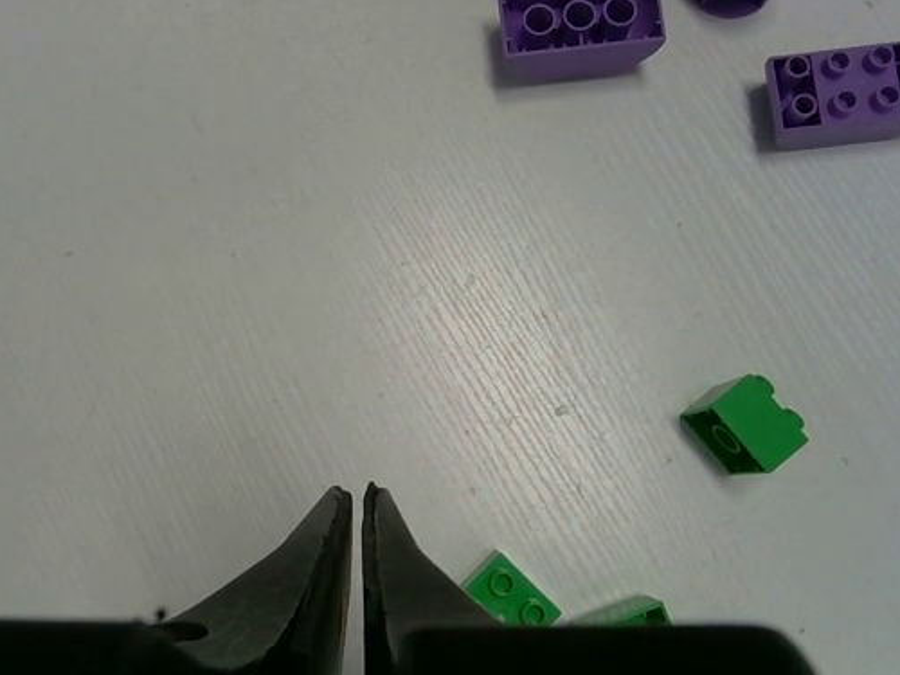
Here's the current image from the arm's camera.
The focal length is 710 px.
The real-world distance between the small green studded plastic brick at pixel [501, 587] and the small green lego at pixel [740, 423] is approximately 10.5 centimetres.
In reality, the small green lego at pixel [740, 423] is 3.4 centimetres wide.
